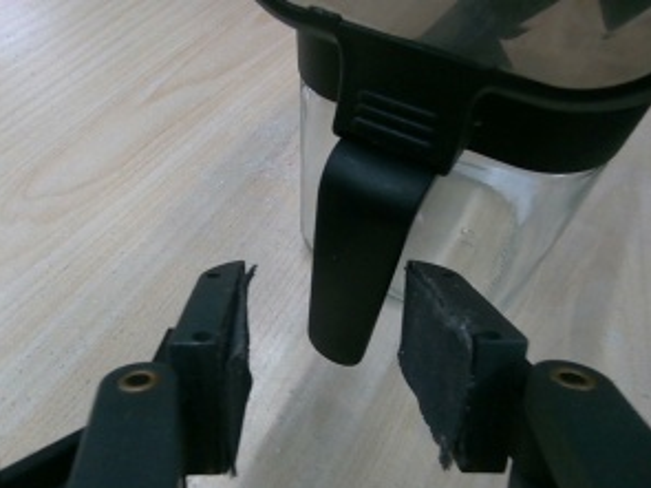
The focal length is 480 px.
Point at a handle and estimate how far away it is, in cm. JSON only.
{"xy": [376, 184], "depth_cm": 8.8}
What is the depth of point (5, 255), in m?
0.169
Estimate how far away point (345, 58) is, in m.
0.089
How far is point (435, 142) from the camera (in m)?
0.087
